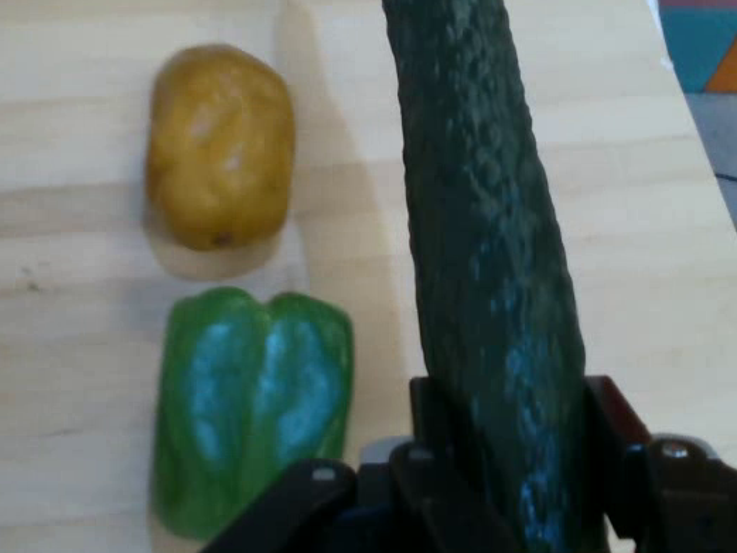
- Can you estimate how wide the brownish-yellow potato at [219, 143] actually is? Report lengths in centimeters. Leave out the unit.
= 5.7
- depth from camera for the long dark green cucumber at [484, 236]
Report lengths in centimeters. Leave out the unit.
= 16.8
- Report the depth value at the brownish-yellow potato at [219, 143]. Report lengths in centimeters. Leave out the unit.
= 32.4
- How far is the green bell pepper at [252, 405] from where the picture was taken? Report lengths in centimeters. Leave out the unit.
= 25.9
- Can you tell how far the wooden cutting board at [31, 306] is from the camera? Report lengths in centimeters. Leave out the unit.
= 34.8
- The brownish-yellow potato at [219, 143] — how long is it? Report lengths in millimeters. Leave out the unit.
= 85
